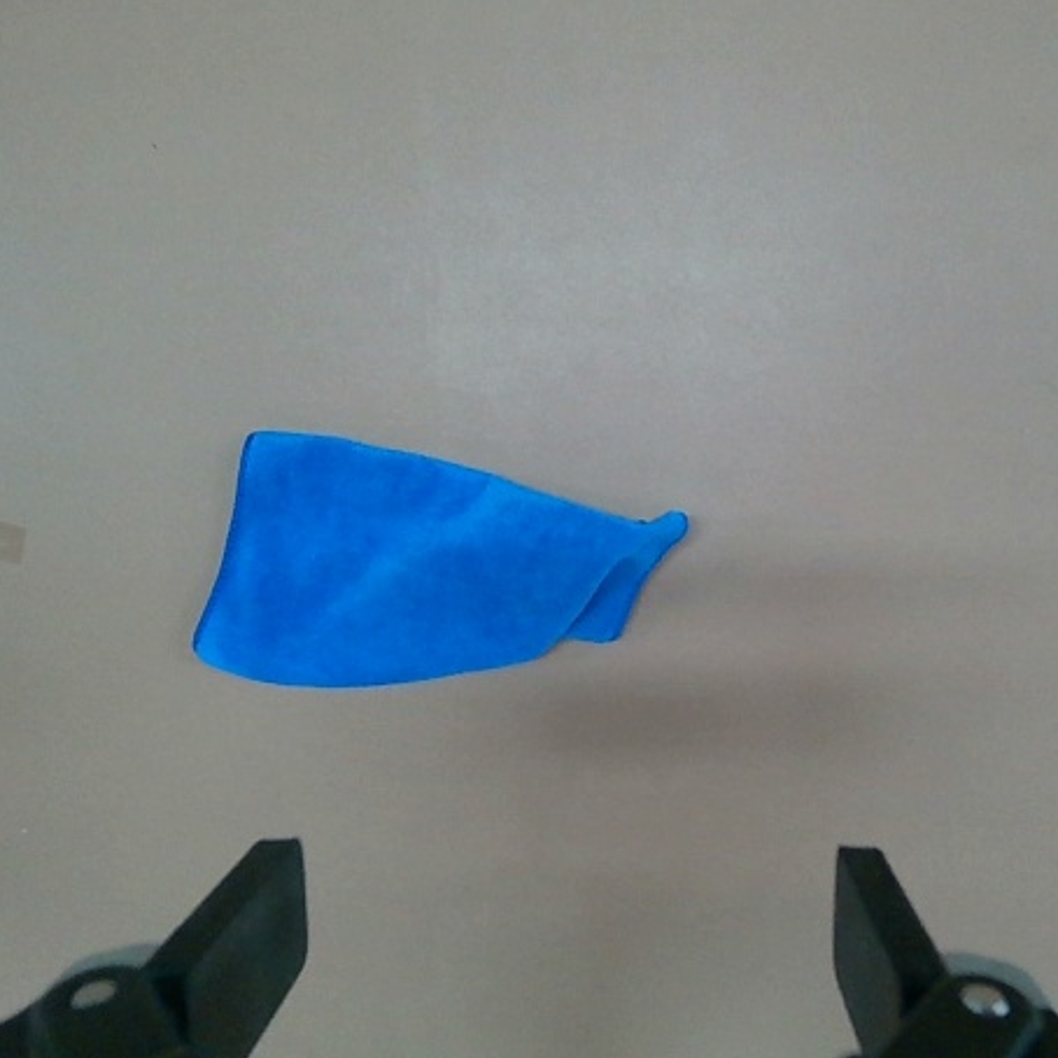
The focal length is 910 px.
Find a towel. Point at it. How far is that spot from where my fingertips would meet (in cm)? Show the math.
Where the fingertips would meet: pixel (578, 865), depth ~ 16.4 cm
Towel: pixel (381, 567), depth ~ 56.0 cm
Forward = object depth - fingertip depth = 56.0 - 16.4 = 39.6 cm
Right of the fingertips ~ -14.8 cm
Down from the fingertips ~ -4.1 cm
Total distance = sqrt(forward**2 + right**2 + down**2) = sqrt(39.6**2 + (-14.8)**2 + (-4.1)**2) = 42.5 cm
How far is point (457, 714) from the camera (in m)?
0.580
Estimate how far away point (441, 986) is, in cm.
60.4
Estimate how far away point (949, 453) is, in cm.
55.3
